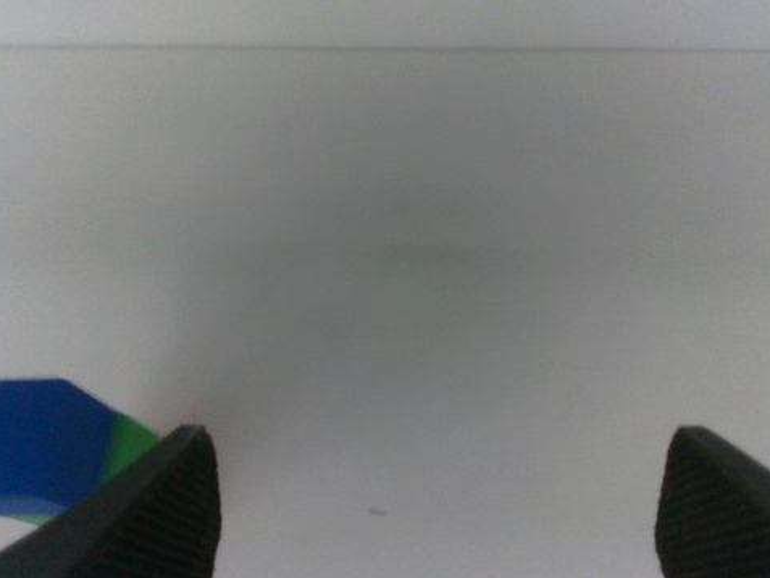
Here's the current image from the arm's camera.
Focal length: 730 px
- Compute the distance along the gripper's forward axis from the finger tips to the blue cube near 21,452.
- 164 millimeters.
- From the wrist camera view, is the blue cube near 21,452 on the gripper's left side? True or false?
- True.
